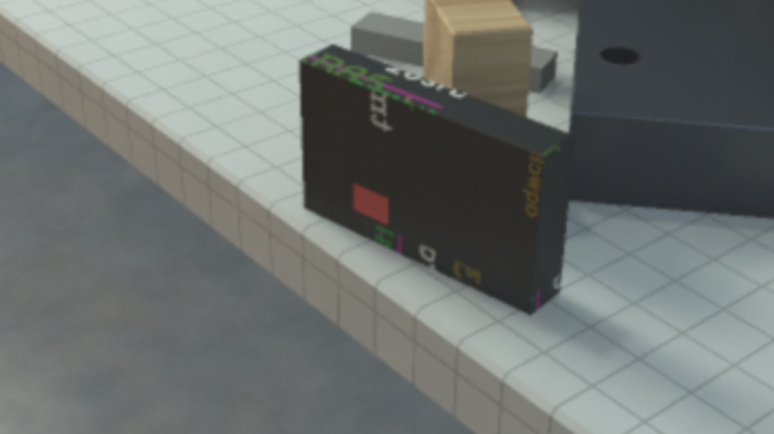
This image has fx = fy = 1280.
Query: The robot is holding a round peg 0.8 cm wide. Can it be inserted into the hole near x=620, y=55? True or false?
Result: true
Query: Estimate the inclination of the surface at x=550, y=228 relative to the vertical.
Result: 0°
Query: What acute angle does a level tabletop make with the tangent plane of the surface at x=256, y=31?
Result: 0°
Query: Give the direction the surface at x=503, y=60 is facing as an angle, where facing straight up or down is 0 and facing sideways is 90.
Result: 90°
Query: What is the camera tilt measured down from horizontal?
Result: 32°
